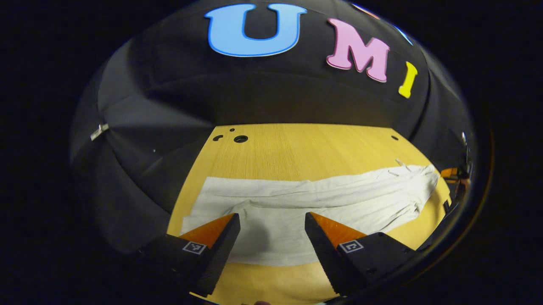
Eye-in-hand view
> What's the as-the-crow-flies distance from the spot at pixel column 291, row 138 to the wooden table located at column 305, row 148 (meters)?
0.085 m
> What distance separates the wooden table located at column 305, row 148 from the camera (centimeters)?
45.7 cm
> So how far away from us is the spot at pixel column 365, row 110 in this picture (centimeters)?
55.4 cm
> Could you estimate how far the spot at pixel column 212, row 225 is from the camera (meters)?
0.104 m
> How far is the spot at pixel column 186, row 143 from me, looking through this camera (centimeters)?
56.9 cm
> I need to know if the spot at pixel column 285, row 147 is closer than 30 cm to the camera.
no
